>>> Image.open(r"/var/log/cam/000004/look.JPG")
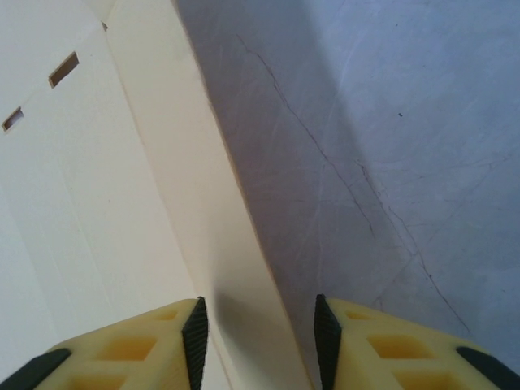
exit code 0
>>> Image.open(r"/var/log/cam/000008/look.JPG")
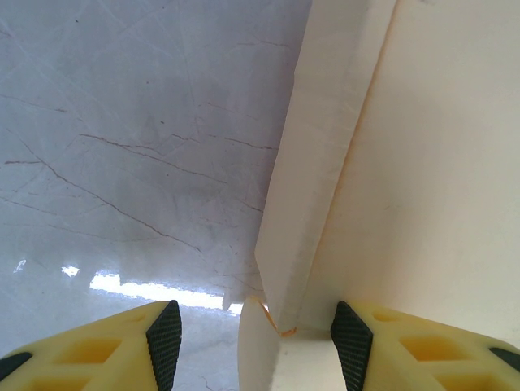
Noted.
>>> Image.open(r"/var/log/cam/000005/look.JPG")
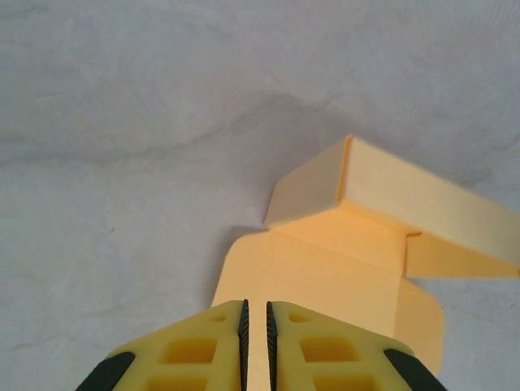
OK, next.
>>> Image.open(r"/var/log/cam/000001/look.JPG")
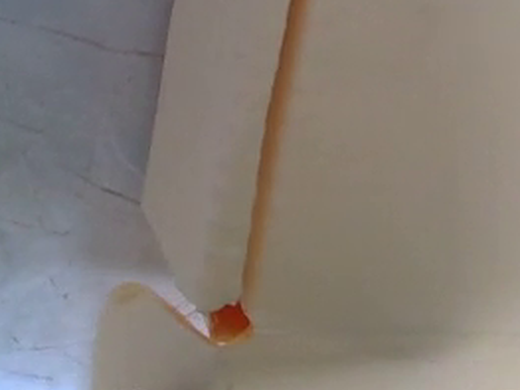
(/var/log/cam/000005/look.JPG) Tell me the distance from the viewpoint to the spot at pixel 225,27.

28.7 centimetres

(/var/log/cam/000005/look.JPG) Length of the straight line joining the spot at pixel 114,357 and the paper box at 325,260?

23.3 centimetres

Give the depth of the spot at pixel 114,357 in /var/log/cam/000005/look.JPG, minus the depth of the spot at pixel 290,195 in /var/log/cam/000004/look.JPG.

-4.1 centimetres

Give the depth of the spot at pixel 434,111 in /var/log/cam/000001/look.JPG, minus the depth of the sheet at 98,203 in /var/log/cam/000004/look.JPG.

-3.7 centimetres

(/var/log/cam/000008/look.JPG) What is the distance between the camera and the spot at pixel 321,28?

8.8 centimetres

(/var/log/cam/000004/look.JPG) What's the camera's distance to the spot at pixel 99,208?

12.4 centimetres

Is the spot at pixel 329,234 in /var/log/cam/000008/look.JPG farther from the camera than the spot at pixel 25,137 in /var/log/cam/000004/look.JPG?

no

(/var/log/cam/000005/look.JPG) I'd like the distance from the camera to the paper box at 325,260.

27.5 centimetres

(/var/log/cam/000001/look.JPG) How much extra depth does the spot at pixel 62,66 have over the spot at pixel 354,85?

3.6 centimetres

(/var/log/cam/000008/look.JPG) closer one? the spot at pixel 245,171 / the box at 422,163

the box at 422,163

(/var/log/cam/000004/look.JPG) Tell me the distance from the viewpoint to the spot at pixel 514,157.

7.8 centimetres

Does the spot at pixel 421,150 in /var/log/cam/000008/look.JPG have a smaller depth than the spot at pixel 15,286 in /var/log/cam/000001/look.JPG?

yes

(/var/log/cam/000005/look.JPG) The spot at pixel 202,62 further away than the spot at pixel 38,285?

yes

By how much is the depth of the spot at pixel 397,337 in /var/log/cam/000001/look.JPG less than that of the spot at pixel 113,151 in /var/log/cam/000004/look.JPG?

2.3 centimetres

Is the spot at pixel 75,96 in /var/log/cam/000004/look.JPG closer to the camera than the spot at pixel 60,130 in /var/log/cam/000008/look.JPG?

no

